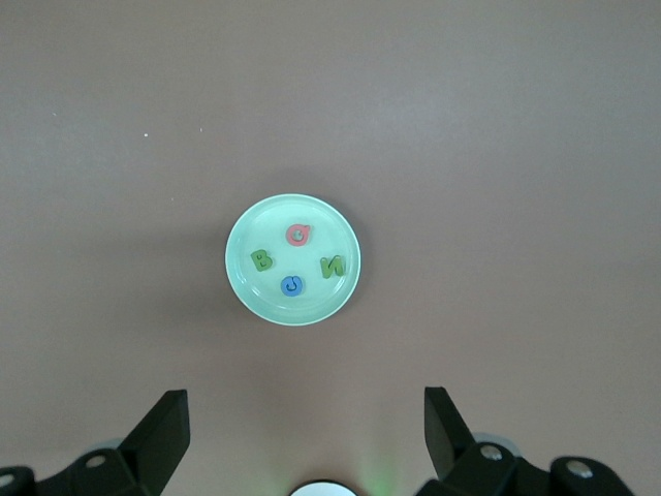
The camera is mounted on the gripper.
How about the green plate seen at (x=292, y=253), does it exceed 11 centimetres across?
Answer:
yes
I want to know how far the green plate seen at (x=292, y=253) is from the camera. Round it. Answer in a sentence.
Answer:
The distance between the lens and the green plate seen at (x=292, y=253) is 0.60 metres.
